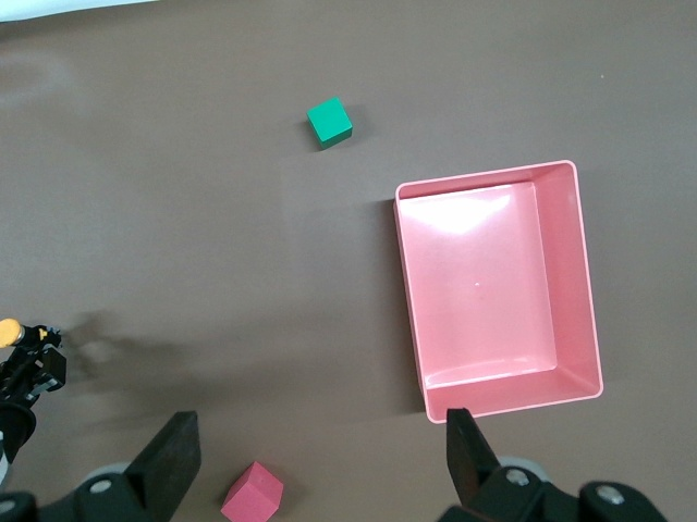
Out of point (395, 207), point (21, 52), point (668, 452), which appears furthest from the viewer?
point (668, 452)

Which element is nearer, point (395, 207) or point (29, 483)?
point (395, 207)

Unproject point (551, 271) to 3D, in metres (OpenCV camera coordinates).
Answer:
(0.305, 0.013, 0.640)

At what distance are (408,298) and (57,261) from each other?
0.534m

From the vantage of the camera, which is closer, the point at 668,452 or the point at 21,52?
the point at 21,52

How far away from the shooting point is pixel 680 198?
65.1 cm

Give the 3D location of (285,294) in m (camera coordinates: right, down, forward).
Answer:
(-0.100, 0.048, 0.647)

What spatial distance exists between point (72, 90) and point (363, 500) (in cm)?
77.4

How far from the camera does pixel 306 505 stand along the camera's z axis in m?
0.662

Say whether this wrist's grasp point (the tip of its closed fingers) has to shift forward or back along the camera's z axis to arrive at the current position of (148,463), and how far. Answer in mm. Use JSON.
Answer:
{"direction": "back", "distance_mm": 49}

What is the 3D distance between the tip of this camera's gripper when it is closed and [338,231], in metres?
0.493

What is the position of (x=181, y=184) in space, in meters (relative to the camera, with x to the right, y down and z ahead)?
(-0.257, -0.119, 0.636)

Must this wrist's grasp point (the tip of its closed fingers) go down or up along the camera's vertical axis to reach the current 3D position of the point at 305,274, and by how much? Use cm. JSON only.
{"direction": "up", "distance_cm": 4.2}

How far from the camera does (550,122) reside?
25.29 inches

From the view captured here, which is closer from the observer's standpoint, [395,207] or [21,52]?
[395,207]

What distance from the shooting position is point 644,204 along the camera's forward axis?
651mm

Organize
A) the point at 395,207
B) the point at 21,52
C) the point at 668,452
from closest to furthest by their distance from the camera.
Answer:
1. the point at 395,207
2. the point at 21,52
3. the point at 668,452

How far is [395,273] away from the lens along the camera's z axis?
0.649 meters

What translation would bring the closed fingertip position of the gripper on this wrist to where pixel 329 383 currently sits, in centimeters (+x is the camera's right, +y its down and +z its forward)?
(-2.3, 12.8, 49.1)

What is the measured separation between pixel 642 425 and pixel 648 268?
0.253m

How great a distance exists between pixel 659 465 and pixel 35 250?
103.5 centimetres

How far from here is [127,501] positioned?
96mm

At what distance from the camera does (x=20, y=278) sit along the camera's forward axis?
2.087 feet

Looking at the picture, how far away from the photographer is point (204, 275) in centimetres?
64.3

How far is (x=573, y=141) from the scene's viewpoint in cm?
64.4

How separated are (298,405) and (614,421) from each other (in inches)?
19.81

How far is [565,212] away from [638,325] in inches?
9.42
